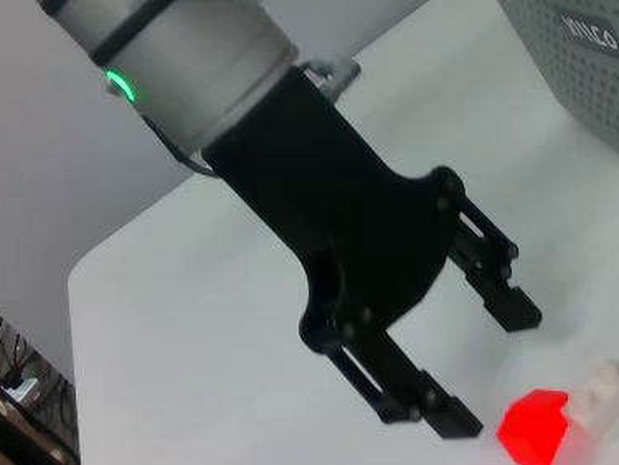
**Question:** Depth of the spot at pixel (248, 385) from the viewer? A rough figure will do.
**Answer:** About 0.56 meters from the camera.

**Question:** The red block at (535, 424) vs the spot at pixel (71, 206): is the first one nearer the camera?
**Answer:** yes

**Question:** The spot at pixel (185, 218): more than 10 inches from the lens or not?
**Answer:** yes

